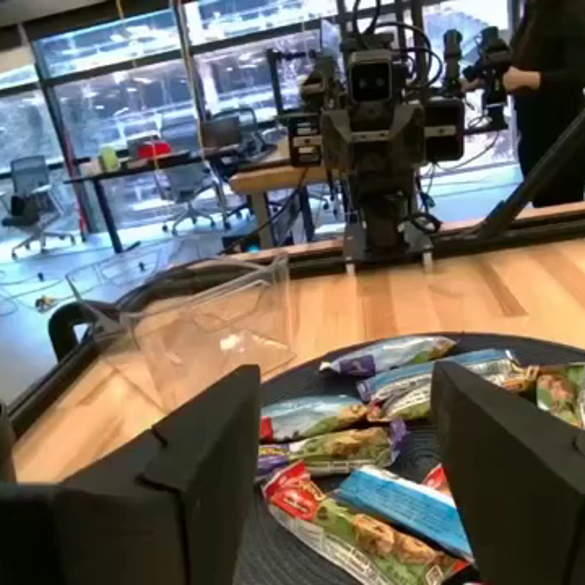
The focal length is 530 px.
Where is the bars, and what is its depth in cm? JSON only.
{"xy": [379, 473], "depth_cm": 31.9}
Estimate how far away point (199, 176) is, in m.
4.322
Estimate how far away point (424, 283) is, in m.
0.666
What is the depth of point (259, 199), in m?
2.104
